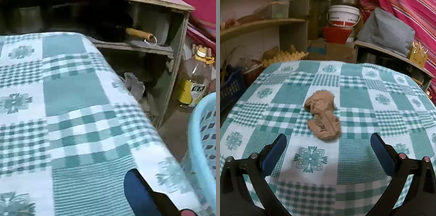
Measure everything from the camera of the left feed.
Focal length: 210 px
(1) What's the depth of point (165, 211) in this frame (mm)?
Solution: 81 mm
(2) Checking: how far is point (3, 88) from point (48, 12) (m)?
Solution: 0.665 m
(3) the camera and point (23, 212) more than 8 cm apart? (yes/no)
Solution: yes
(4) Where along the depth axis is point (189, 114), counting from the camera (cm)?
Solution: 110.8 cm
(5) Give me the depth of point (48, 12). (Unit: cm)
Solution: 81.4 cm
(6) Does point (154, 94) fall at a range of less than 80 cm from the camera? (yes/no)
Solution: no
